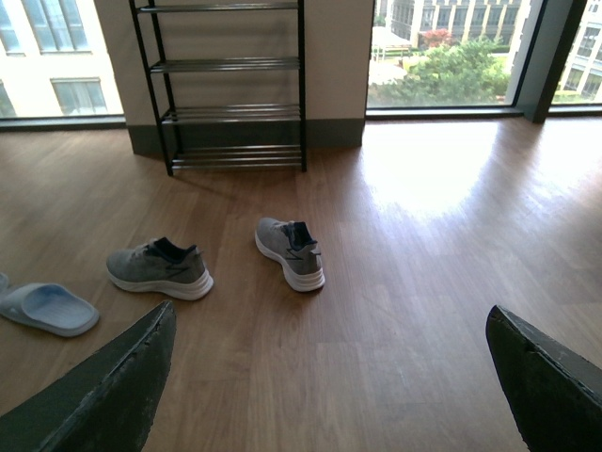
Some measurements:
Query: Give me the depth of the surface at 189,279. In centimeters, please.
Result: ~81.3 cm
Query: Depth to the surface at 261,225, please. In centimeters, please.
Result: ~93.0 cm
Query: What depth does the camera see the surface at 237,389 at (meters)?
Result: ~0.637 m
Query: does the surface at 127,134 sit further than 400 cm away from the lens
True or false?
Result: false
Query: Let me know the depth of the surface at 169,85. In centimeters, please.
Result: ~143.3 cm
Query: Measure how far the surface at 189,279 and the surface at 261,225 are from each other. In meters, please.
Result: ~0.219 m
